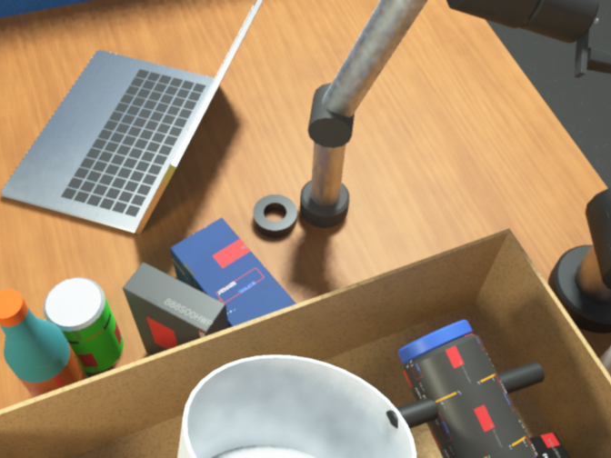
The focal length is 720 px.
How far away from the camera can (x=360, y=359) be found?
2.908 feet

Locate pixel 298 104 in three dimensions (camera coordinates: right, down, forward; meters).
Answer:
(-0.011, -0.195, 1.126)

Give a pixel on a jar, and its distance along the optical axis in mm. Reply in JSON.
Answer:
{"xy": [465, 395], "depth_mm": 656}

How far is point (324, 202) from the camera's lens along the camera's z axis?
3.173 ft

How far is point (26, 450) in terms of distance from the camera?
0.75 metres

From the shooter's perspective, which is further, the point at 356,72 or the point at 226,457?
the point at 356,72

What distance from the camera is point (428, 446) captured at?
828 mm

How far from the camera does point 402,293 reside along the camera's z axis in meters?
0.81

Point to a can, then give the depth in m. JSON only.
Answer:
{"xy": [85, 323], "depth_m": 0.774}

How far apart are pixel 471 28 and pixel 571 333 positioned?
67.8 centimetres

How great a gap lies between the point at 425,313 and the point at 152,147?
46.4 cm

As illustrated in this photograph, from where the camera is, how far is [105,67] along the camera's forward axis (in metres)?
1.14

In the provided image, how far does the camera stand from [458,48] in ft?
3.97

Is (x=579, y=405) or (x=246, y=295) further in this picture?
(x=246, y=295)

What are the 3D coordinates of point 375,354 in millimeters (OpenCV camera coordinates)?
(87, 157, 890)

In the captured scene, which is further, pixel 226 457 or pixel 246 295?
pixel 246 295

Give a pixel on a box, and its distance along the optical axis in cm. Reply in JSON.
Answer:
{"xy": [171, 310], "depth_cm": 73.8}

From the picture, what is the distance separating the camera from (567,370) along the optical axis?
2.519ft

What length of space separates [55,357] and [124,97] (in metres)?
0.50

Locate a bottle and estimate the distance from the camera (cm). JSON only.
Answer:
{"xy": [35, 346], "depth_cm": 70.5}

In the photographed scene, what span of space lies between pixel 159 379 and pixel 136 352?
6.14 inches
